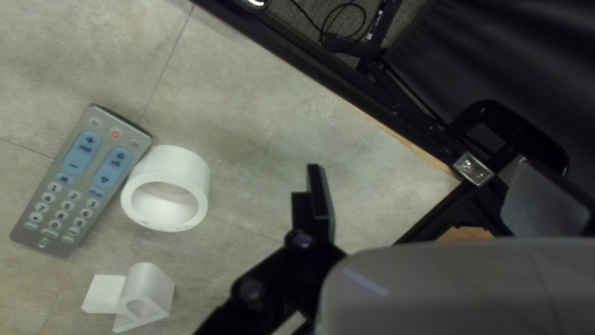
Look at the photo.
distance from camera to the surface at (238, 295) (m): 0.094
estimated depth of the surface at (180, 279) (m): 0.379
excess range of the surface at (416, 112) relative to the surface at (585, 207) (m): 0.182
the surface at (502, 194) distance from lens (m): 0.308
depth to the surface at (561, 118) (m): 0.590
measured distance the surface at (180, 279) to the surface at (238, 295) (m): 0.320
